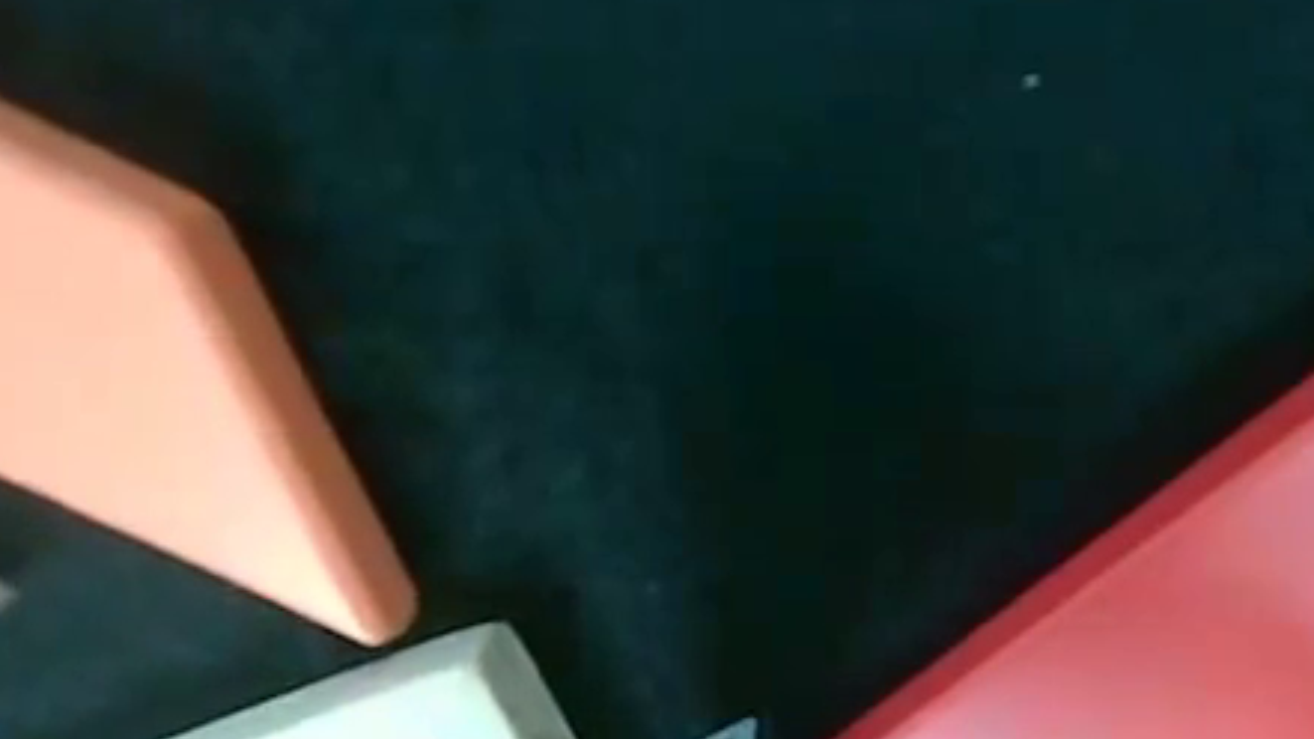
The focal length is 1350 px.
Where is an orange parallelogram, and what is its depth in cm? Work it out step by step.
Pixel: (99, 335)
Endpoints: (83, 513), (225, 220)
Size in pixels = sqrt((225 - 83)**2 + (513 - 220)**2) = 326 px
Real size ~ 2.6 cm
Distance = focal length * real size / size in pixels = 1350 * 2.6 / 326 = 10.8 cm
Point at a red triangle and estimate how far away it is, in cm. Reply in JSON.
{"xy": [1175, 663], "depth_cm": 10.7}
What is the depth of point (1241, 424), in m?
0.105
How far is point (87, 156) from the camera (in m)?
0.098
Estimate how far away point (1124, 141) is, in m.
0.097
